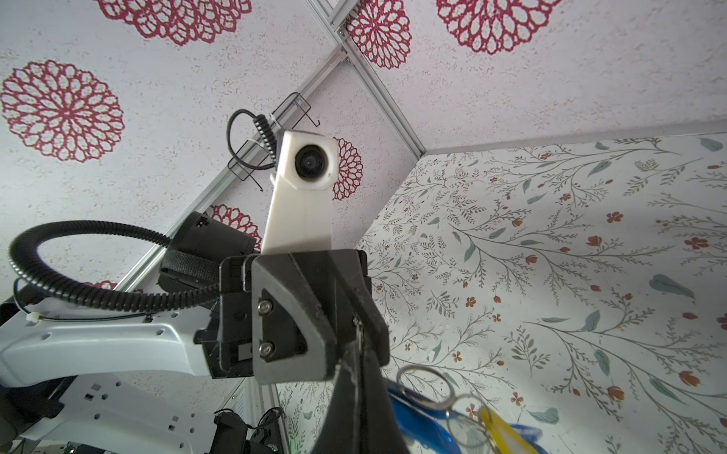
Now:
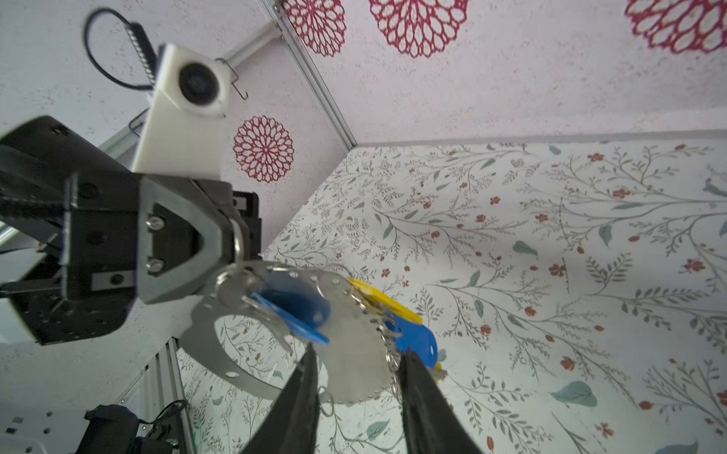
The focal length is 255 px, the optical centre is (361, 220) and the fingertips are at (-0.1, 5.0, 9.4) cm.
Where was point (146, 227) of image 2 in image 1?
[258, 310]
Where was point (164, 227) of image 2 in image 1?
[271, 310]
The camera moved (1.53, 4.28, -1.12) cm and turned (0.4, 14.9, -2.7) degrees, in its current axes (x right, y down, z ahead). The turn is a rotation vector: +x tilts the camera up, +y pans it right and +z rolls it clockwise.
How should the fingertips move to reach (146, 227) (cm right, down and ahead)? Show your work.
In image 1: (258, 310)
Lens distortion: small
With the camera's turn undone = (258, 310) rotated by (-0.4, -14.9, 2.7) degrees = (164, 319)
Shift in y = 319 - 227 = 92 px
Pixels from centre = 319 - 220 = 99 px
Depth = (focal length × move down - pixels from centre × move ahead) / shift = (255 × 4.28 - 99 × (-1.12)) / 92 = (1091.4 - (-110.88)) / 92 = 1202.28 / 92 = 13.1 cm
Right of the camera = (x - centre x) × depth / focal length = (146 - 361) × 13.1 / 255 = -11.0 cm
Down from the camera = (y - centre y) × depth / focal length = (227 - 220) × 13.1 / 255 = 0.4 cm
From the fingertips = (right, down, depth) - fingertips = (-11.0, 0.4, 13.1) - (-0.1, 5.0, 9.4) = (-10.9, -4.6, 3.7) cm
Between the fingers? no
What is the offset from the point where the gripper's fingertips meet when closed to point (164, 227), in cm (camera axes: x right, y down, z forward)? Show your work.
In image 1: (271, 310)
Lens distortion: small
With the camera's turn undone = (271, 310) rotated by (-0.4, -14.9, 2.7) degrees = (181, 319)
Shift in y = 319 - 227 = 92 px
Pixels from centre = 319 - 220 = 99 px
Depth = (focal length × move down - pixels from centre × move ahead) / shift = (255 × 4.28 - 99 × (-1.12)) / 92 = (1091.4 - (-110.88)) / 92 = 1202.28 / 92 = 13.1 cm
Right of the camera = (x - centre x) × depth / focal length = (164 - 361) × 13.1 / 255 = -10.1 cm
Down from the camera = (y - centre y) × depth / focal length = (227 - 220) × 13.1 / 255 = 0.4 cm
From the fingertips = (right, down, depth) - fingertips = (-10.1, 0.4, 13.1) - (-0.1, 5.0, 9.4) = (-10.0, -4.6, 3.7) cm
Between the fingers? no
